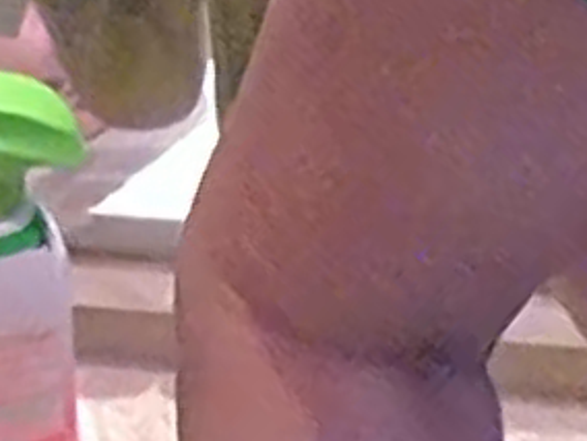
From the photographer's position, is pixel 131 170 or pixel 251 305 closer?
pixel 251 305

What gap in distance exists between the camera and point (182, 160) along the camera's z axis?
830 millimetres

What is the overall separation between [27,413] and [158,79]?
0.174 m

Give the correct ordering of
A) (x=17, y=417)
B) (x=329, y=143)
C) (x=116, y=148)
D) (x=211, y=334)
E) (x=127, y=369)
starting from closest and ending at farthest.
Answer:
(x=329, y=143) → (x=211, y=334) → (x=17, y=417) → (x=127, y=369) → (x=116, y=148)

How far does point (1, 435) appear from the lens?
0.612m

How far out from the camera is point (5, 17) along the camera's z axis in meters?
0.627

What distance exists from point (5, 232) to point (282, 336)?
0.288 meters

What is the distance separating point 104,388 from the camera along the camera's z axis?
27.01 inches

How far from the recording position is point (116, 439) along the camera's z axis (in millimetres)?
672

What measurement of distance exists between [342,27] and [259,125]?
41 mm

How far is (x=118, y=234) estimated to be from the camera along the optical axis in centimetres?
74.0

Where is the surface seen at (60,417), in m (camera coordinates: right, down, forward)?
(-0.109, 0.092, 0.625)

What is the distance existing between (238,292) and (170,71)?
36.9 centimetres

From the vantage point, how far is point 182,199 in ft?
2.718

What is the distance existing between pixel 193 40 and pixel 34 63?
0.140 meters

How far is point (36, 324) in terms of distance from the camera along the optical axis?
57.3cm

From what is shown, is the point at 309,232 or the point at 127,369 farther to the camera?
the point at 127,369

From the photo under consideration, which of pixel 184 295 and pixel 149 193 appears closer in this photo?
pixel 184 295

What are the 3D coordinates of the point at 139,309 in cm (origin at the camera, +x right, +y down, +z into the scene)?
(-8.0, 4.6, 69.3)

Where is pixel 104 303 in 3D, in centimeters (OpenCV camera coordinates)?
(-9.7, 4.3, 68.5)

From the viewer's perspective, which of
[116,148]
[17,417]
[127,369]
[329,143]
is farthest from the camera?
[116,148]

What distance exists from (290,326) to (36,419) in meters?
0.347

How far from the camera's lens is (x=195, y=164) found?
837 mm
